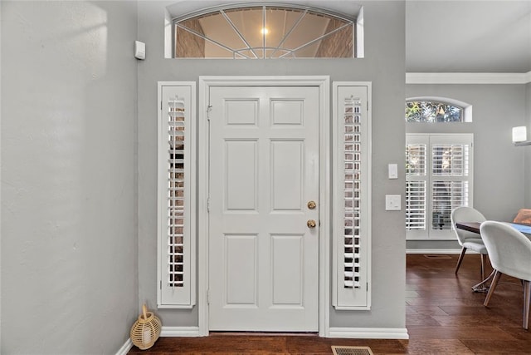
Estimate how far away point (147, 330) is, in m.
2.16
